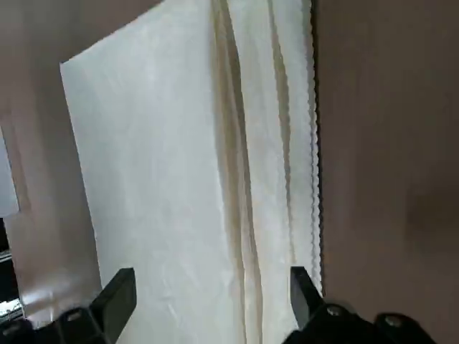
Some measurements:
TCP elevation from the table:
3.0 inches
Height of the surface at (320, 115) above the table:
0.0 inches
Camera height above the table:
6.9 inches
